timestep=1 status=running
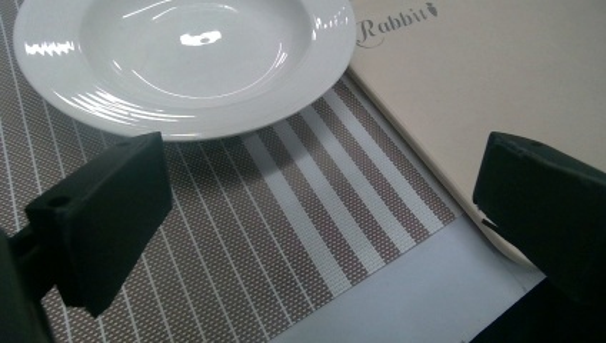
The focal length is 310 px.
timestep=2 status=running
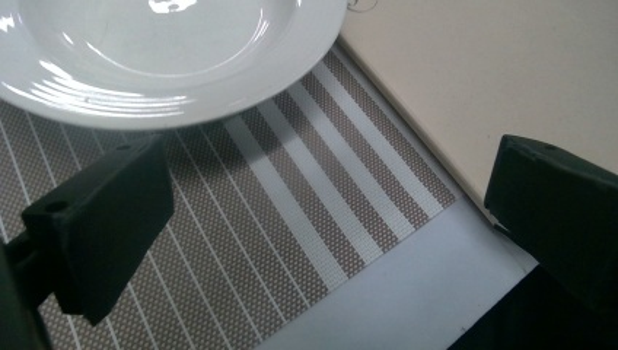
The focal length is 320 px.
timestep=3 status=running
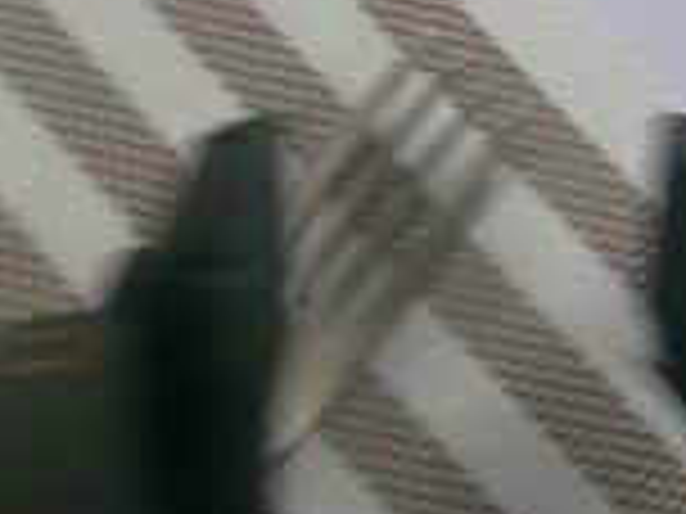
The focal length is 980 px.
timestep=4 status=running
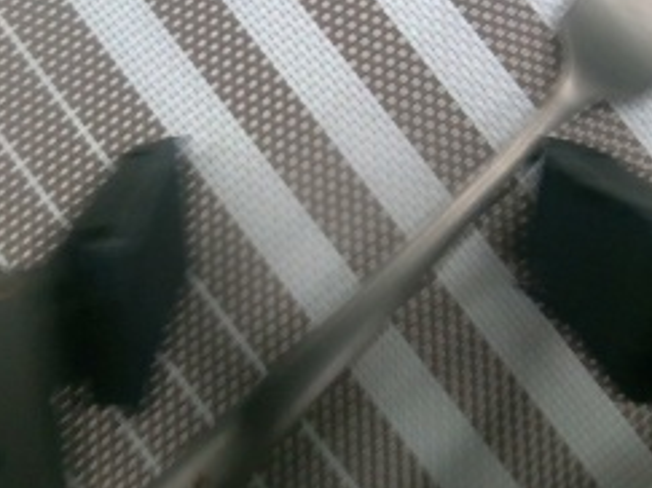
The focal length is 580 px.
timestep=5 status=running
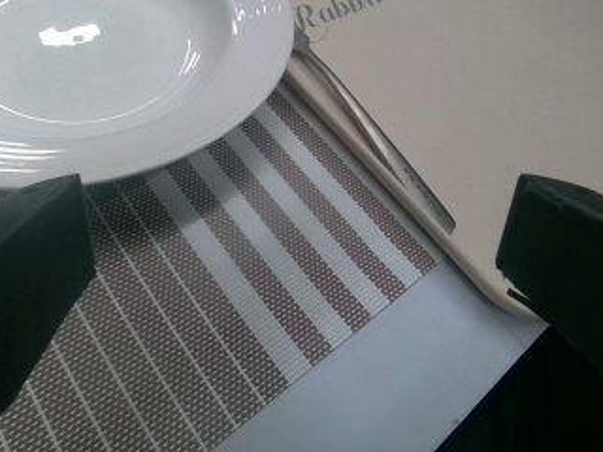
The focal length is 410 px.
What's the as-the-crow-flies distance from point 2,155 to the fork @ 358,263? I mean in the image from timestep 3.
The distance is about 2.1 inches.
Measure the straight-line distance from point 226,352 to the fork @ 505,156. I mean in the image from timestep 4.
2.5 inches
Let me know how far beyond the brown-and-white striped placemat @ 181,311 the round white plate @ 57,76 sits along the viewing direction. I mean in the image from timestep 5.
The gap is 1.3 inches.
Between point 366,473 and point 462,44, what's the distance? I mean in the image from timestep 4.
I'd say 3.3 inches.
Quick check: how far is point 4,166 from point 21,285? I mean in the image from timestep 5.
3.9 inches
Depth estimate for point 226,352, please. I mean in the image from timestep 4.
Its depth is about 4.3 inches.
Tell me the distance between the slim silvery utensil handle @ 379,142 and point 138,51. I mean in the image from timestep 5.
roughly 5.4 inches
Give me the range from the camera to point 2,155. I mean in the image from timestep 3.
Maybe 5.6 inches.
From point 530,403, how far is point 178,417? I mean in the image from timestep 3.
It's about 2.5 inches.
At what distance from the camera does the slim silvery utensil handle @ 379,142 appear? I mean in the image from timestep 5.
Roughly 8.6 inches from the viewpoint.
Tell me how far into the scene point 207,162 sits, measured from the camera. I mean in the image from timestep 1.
7.5 inches.
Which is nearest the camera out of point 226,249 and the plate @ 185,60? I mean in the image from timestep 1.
Point 226,249, it seems.
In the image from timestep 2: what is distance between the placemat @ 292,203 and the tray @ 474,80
My estimate is 6.1 inches.
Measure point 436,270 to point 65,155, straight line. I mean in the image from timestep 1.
About 8.9 inches apart.
